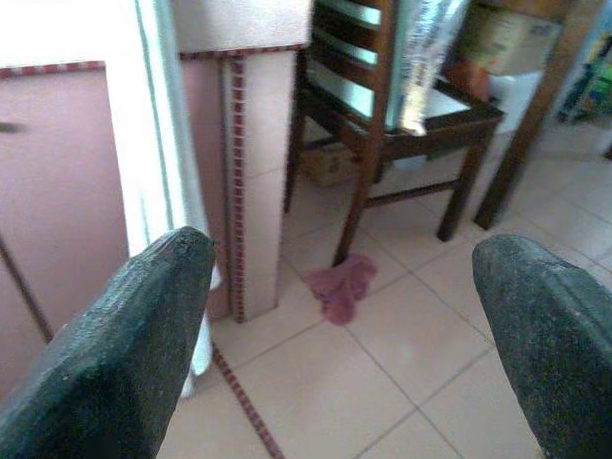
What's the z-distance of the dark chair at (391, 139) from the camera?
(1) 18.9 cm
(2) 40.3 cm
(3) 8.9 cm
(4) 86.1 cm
4
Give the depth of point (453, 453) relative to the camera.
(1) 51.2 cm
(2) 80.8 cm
2
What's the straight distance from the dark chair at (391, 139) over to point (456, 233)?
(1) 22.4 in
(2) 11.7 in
1
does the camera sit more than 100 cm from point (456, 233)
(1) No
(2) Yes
2
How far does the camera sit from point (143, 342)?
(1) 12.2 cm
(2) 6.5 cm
2
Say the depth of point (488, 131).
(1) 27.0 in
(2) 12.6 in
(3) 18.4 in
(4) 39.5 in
4
